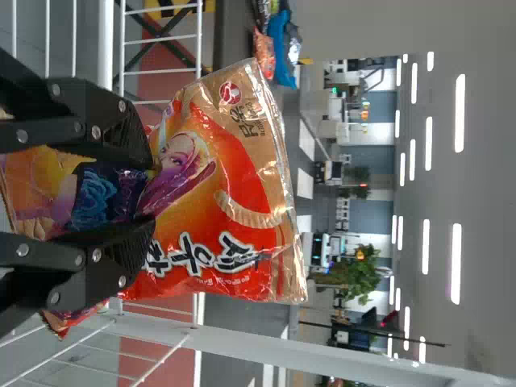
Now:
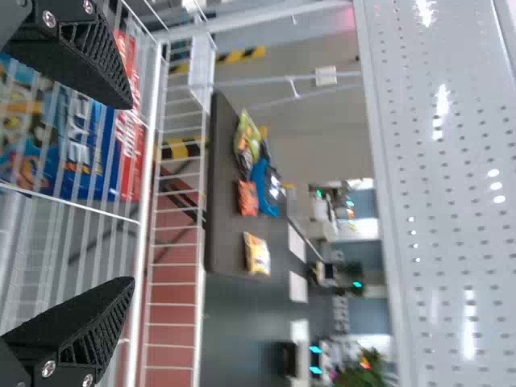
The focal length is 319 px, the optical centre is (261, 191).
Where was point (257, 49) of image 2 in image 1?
out of view
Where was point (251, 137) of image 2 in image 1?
out of view
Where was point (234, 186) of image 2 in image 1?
[248, 36]
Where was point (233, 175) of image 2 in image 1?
[247, 20]
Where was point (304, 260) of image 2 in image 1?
[312, 159]
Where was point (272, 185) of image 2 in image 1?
[292, 48]
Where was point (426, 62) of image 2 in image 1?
out of view
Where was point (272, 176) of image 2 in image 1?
[292, 36]
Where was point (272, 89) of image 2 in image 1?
out of view
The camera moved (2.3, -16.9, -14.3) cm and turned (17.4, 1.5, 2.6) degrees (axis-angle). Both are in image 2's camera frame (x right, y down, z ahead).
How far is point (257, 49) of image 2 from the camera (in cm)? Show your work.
Same point in image 1: out of view, so can't triangulate
Estimated depth ≈ 208.1 cm
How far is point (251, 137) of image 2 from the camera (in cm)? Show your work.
Same point in image 1: out of view, so can't triangulate
Estimated depth ≈ 155.7 cm
